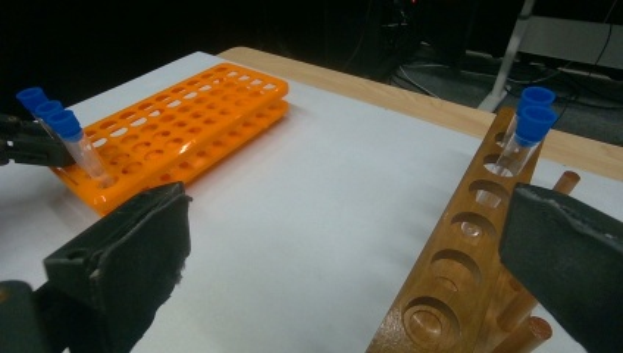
Operator: Determine the length of the blue cap at pixel 537,116.
Robot: End to end, the blue cap at pixel 537,116 spans about 2.0 cm.
Operator: Check which of the blue cap at pixel 537,116 and the blue-capped tube at pixel 63,122 is farther from the camera.
Robot: Comparing the blue cap at pixel 537,116 with the blue-capped tube at pixel 63,122, the object at greater depth is the blue-capped tube.
Operator: If you measured straight from the blue cap at pixel 537,116 to the orange rack at pixel 163,138 with a ruler, what would you get?
Robot: The distance from the blue cap at pixel 537,116 to the orange rack at pixel 163,138 is 30.5 cm.
